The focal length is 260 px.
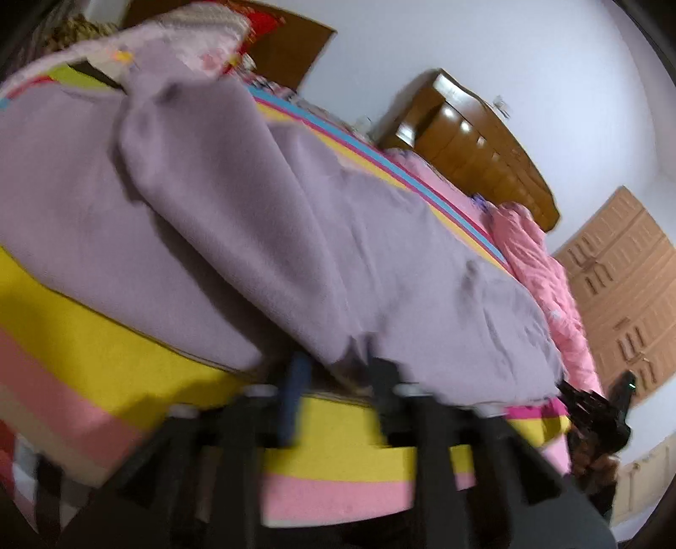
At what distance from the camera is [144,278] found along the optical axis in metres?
0.096

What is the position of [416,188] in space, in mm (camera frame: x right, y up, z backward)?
(160, 176, -477)

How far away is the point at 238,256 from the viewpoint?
0.370 ft

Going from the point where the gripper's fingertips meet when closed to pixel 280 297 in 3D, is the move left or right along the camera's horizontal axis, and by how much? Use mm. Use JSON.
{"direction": "left", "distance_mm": 24}

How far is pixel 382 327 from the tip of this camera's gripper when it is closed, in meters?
0.042

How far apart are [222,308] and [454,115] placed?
5.468 feet

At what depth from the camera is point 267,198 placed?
123mm

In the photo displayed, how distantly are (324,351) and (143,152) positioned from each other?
6.19 inches

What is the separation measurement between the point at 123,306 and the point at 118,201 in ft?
0.209

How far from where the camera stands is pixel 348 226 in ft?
0.666

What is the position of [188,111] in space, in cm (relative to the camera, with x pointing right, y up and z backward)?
(-10.0, 11.2, -12.8)

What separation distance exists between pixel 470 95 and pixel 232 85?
5.520 ft

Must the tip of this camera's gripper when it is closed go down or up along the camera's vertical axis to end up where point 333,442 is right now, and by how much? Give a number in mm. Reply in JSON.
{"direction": "down", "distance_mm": 42}

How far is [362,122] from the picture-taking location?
4.280 ft

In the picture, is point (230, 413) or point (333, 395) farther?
point (333, 395)

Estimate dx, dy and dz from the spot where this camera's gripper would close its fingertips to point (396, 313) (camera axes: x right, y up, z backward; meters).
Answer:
(0.043, 0.010, -0.046)

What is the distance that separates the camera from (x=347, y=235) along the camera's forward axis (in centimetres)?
19.5

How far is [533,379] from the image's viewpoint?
0.235 meters

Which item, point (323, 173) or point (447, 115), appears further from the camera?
point (447, 115)

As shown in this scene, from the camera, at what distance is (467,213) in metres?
1.164

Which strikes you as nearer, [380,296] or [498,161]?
[380,296]

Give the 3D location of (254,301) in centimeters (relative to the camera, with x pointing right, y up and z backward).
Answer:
(-3.5, -1.0, -10.9)

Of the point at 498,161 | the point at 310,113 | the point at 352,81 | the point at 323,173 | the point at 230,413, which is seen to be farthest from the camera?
the point at 498,161

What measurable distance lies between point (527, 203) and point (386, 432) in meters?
2.265

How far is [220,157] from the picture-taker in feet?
0.414

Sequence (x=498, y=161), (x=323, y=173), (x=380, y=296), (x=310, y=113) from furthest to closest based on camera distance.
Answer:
1. (x=498, y=161)
2. (x=310, y=113)
3. (x=323, y=173)
4. (x=380, y=296)

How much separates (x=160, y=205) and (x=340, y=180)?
17.0 cm
